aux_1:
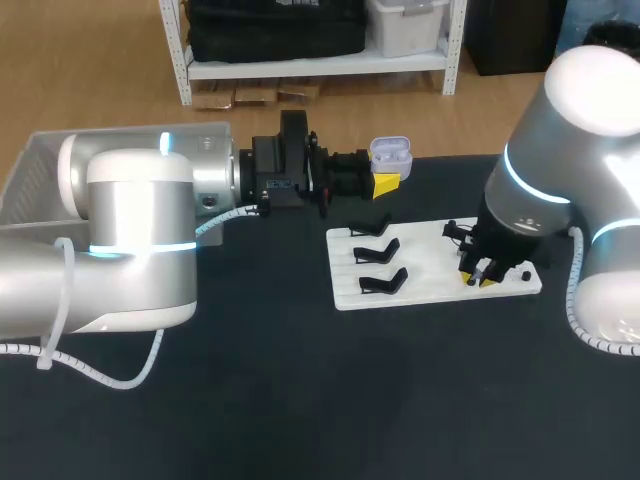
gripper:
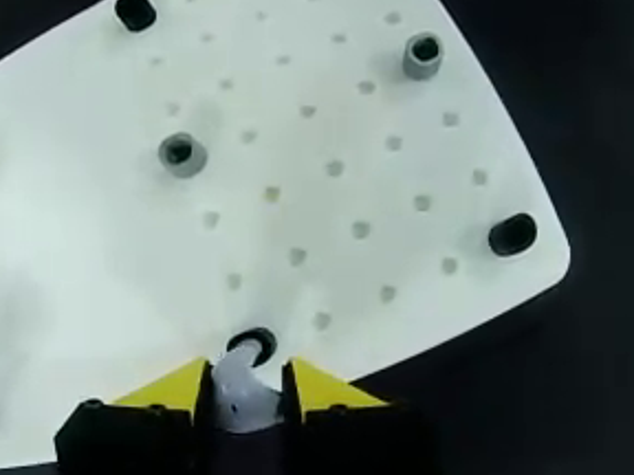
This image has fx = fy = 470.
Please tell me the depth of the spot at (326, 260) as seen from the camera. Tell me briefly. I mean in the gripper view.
Depth: 135 mm.

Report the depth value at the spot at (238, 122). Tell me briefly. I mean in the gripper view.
Estimated at 141 mm.

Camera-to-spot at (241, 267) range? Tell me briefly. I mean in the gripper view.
Estimated at 136 mm.

